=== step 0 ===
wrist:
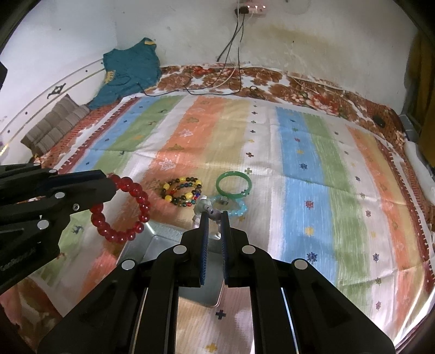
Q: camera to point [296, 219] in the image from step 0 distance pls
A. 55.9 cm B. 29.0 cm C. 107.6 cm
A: B
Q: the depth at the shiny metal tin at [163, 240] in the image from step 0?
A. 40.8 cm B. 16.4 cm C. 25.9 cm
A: C
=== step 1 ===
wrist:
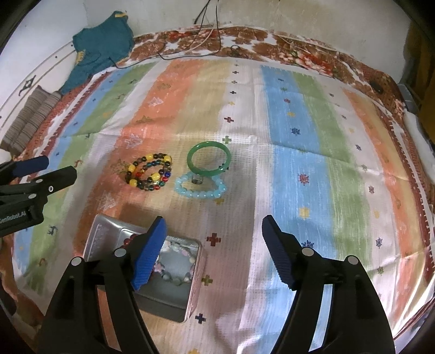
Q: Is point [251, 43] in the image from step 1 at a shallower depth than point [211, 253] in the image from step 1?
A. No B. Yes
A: A
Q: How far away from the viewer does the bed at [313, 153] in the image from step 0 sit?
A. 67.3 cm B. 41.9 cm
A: B
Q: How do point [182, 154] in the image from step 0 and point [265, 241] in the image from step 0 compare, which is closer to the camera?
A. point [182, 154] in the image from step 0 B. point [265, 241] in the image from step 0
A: B
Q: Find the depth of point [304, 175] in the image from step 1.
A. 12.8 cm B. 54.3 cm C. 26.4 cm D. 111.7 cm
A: C
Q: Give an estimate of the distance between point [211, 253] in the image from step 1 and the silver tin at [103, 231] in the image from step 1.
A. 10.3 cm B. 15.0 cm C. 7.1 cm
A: B
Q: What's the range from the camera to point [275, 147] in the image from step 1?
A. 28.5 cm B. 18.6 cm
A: A
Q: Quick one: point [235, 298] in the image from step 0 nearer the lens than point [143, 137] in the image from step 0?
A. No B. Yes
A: B
